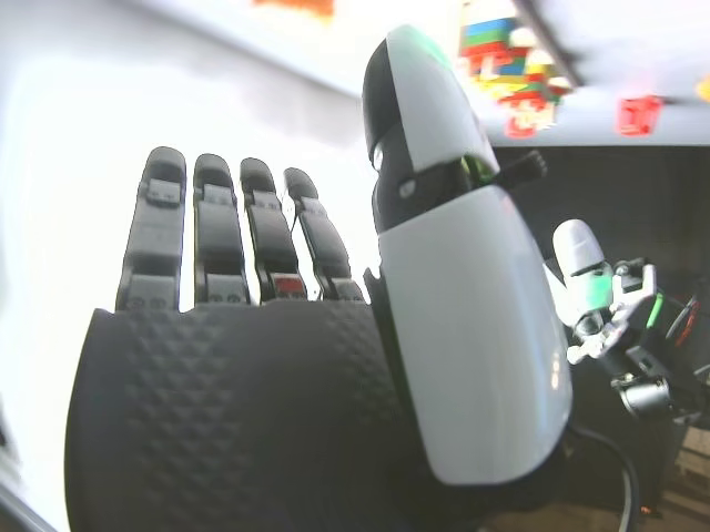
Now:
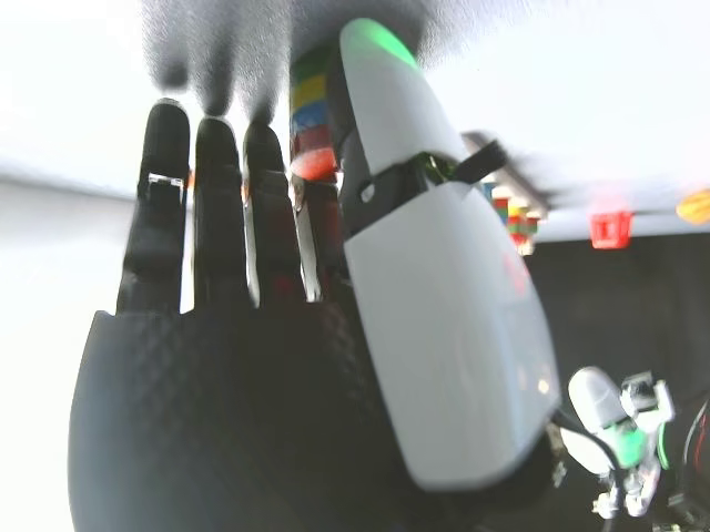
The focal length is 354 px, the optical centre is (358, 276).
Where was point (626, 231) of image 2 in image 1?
[654, 120]
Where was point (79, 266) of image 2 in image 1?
[160, 88]
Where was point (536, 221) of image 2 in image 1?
[561, 92]
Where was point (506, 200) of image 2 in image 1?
[526, 50]
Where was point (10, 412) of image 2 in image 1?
[111, 195]
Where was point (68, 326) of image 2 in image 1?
[151, 137]
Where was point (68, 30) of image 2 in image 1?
out of view
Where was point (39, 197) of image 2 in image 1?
[130, 20]
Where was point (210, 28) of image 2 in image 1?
out of view
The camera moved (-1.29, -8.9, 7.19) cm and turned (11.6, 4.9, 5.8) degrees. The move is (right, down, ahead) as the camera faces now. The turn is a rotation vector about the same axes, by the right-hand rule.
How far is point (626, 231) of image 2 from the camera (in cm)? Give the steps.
Same point in image 1: (654, 120)
Lens distortion: too large to triangulate
Estimated depth ≈ 43.3 cm
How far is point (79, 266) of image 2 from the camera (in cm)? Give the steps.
Same point in image 1: (160, 88)
Lens distortion: too large to triangulate
Estimated depth ≈ 28.6 cm
